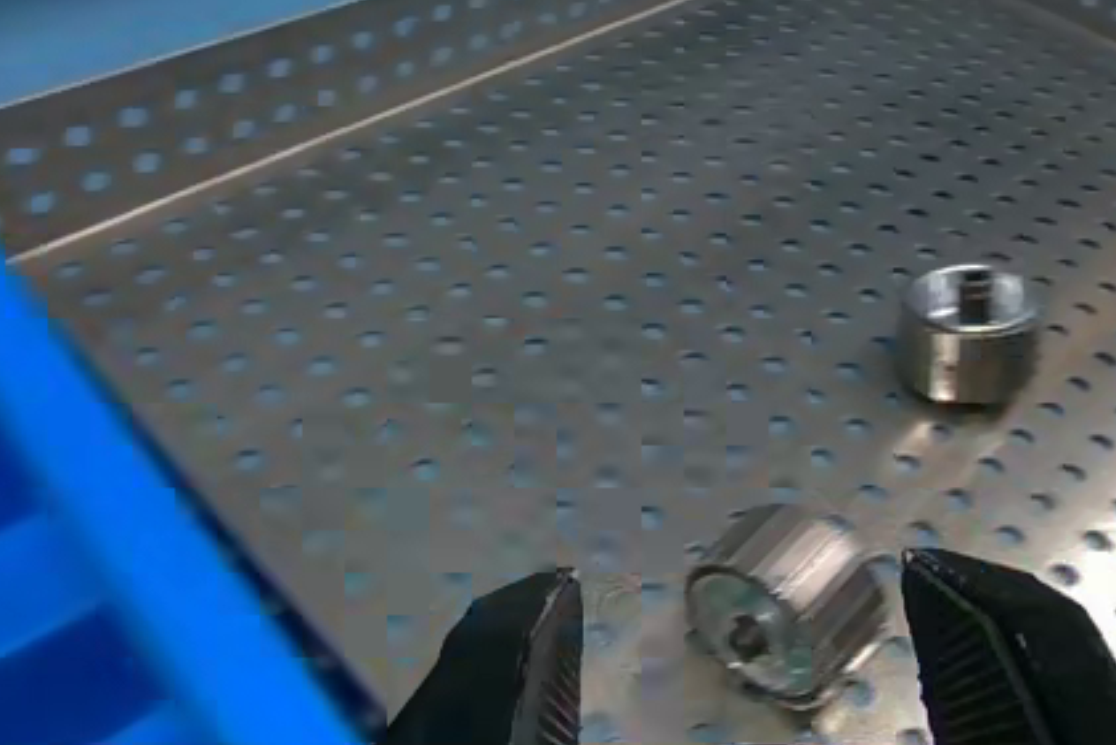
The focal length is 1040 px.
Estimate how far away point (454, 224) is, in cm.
31.7
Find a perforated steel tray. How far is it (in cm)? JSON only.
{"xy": [497, 271], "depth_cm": 30.6}
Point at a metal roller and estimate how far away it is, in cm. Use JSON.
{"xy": [785, 592], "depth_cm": 19.7}
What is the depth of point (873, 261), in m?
0.322
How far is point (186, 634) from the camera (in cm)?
14.7
